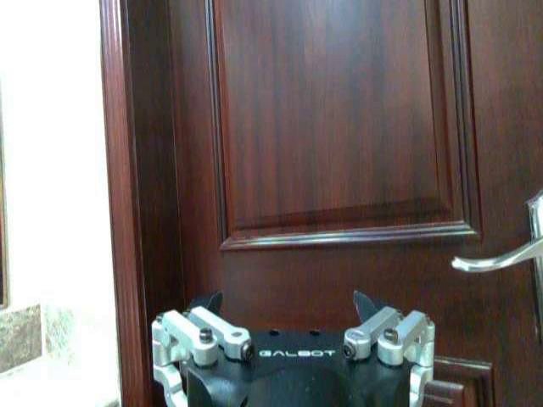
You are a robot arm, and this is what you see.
### When you look at this photo, can you tell me which of the two, the point at (452, 183) or the point at (323, 67), is positioned farther away from the camera that took it?
(A) the point at (323, 67) (B) the point at (452, 183)
(A) the point at (323, 67)

### how far is it the point at (383, 224) to the point at (36, 306)
(A) 45.7 cm (B) 83.7 cm (C) 24.9 cm
(B) 83.7 cm

### what depth is the point at (469, 267) at
(A) 19.7 cm (B) 30.4 cm
(B) 30.4 cm

### Is the point at (275, 70) out past 60 cm from the camera?
(A) Yes (B) No
(B) No

### Depth-wise, the point at (383, 224) or the point at (198, 66): which comes first?
(A) the point at (383, 224) (B) the point at (198, 66)
(A) the point at (383, 224)

### What depth does the camera see the point at (36, 306) at?
(A) 70.1 cm (B) 48.6 cm
(A) 70.1 cm

### How long would a straight line from the point at (323, 67) to the point at (469, 267) be?
(A) 28.6 cm (B) 13.1 cm (C) 62.1 cm (D) 6.0 cm
(A) 28.6 cm

